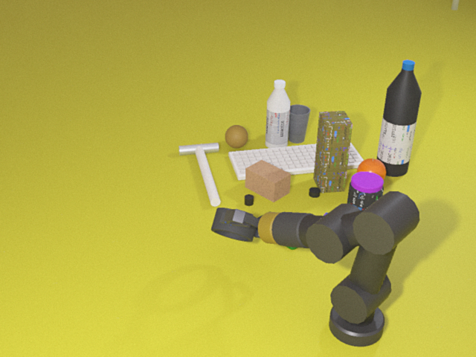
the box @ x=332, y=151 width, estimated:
0.09 m
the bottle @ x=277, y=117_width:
0.06 m
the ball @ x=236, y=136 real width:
0.06 m
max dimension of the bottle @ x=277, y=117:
0.20 m
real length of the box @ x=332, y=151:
0.21 m
